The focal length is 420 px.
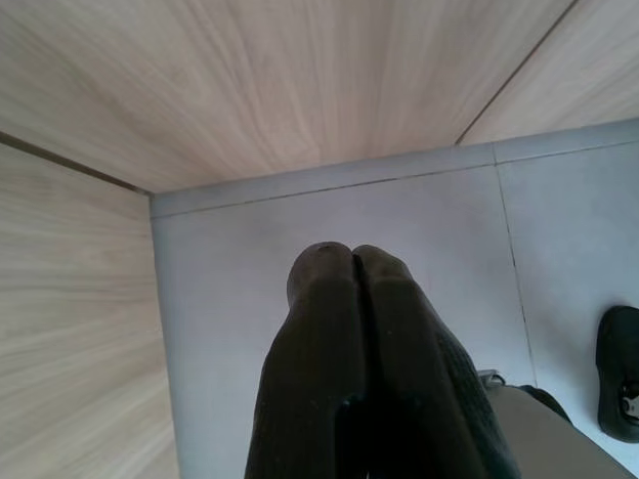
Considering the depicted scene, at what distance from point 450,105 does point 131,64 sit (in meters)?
0.315

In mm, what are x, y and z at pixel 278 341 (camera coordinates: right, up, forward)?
(-7, -16, 67)

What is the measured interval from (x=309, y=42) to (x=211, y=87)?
3.47 inches

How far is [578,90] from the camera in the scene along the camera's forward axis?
1.452 ft

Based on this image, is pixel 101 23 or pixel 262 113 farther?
pixel 262 113

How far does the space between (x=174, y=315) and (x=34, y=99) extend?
423 millimetres

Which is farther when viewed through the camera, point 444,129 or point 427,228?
point 427,228

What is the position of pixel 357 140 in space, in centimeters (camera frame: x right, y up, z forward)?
(4.8, 12.5, 52.0)

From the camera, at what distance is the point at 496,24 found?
0.283m

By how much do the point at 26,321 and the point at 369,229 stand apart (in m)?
0.451

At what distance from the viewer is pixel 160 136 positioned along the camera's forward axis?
1.328 feet

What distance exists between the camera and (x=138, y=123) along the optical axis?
36.2cm

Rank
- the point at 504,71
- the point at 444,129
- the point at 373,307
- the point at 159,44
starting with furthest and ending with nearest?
the point at 444,129 → the point at 504,71 → the point at 159,44 → the point at 373,307

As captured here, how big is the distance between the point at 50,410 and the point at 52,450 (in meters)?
0.036

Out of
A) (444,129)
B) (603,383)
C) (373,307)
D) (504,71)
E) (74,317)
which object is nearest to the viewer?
(373,307)

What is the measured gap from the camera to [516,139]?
648 mm

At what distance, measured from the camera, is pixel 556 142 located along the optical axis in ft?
2.119

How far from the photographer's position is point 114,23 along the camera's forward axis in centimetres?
22.4

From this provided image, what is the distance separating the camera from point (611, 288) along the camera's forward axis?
62.5cm

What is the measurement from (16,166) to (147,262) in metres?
0.275

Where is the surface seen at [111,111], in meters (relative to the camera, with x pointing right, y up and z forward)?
(-0.167, 0.103, 0.331)

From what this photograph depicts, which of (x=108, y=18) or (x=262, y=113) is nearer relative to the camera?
(x=108, y=18)

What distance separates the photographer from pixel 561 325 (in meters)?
0.626
